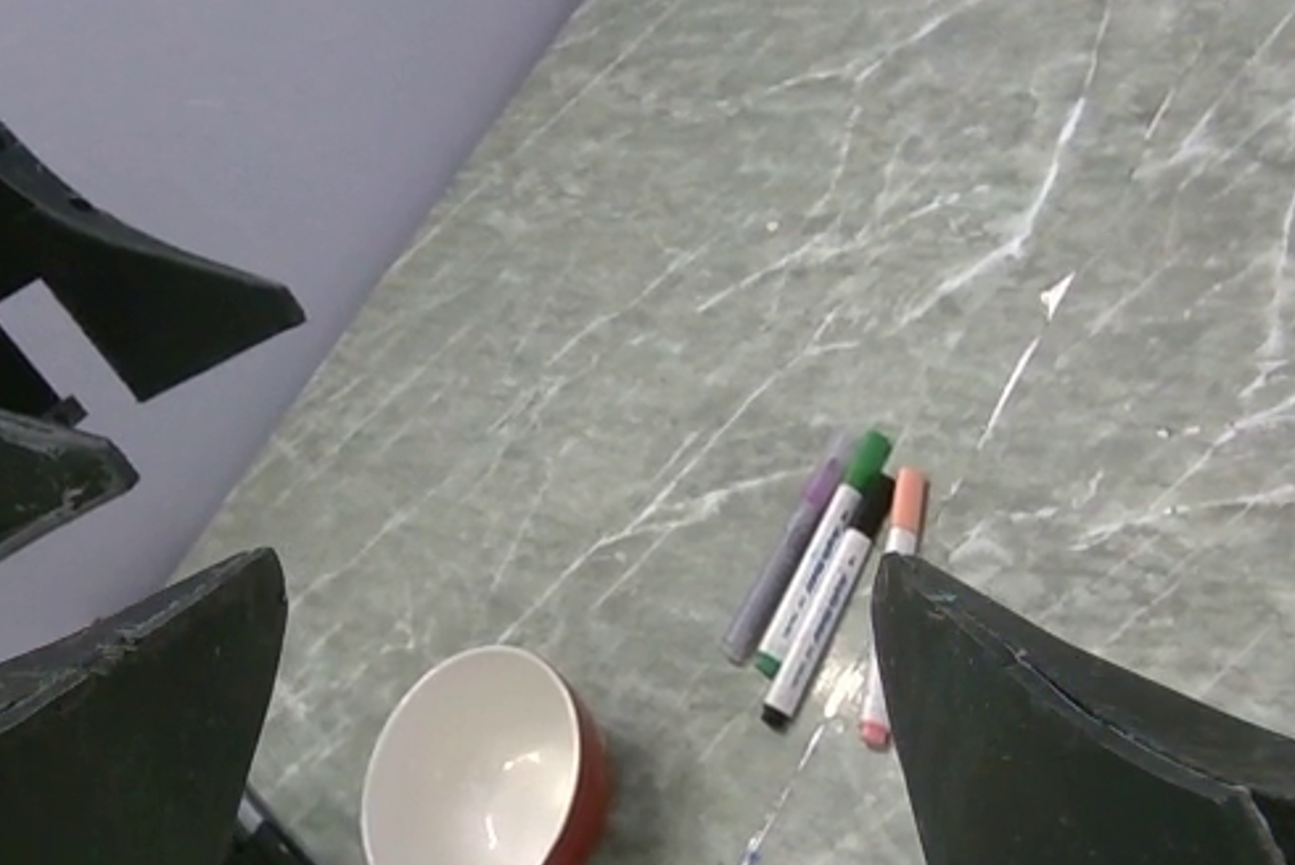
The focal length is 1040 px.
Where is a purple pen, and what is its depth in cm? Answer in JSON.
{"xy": [767, 588], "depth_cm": 48.2}
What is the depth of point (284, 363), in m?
0.81
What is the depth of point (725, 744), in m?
0.45
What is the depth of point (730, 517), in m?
0.52
